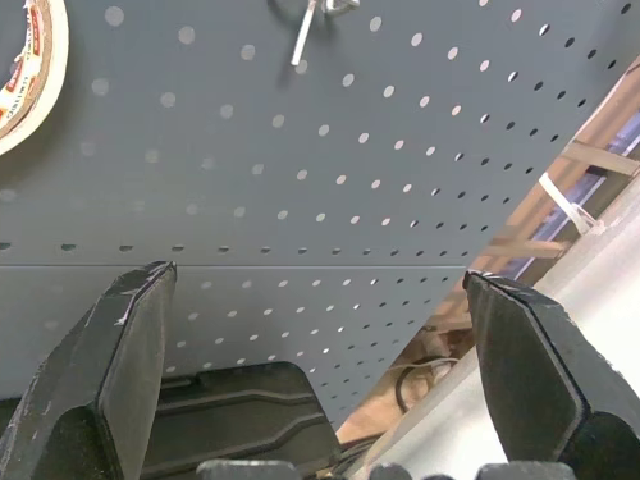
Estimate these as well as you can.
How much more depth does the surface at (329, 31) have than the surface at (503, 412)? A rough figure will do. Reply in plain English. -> Around 4 inches deeper.
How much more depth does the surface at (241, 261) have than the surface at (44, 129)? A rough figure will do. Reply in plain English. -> Around 4 inches deeper.
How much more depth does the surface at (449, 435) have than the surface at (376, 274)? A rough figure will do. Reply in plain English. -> Around 16 inches deeper.
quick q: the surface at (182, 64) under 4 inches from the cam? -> no
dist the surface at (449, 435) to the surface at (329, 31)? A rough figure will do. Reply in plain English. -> Close to 27 inches.
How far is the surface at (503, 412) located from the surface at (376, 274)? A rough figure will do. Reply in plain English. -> About 9 inches apart.
